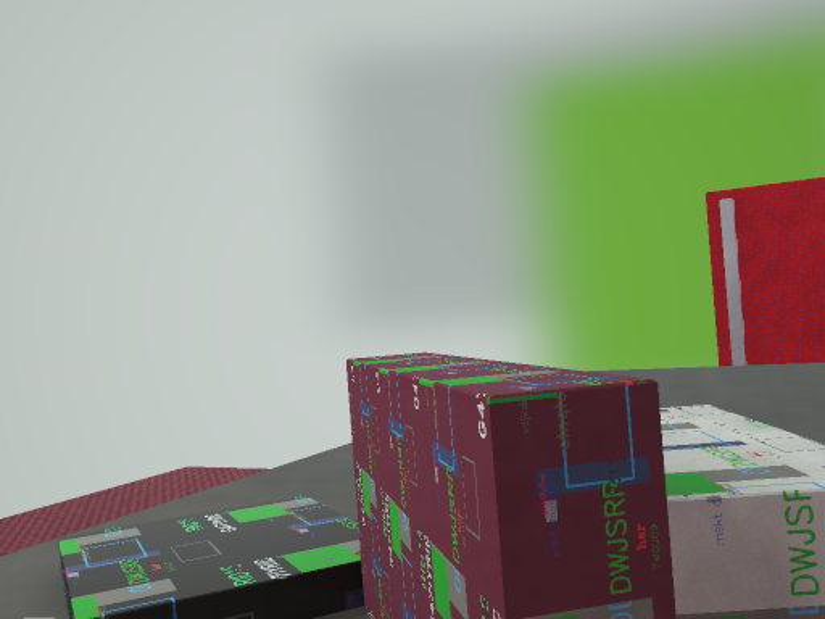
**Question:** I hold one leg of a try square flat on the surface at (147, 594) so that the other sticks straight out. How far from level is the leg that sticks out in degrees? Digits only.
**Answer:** 90

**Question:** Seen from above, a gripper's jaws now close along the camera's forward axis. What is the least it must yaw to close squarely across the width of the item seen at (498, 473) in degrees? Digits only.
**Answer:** 77

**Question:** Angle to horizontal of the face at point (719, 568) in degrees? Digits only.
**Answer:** 90

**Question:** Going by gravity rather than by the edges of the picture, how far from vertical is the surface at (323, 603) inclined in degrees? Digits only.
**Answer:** 0

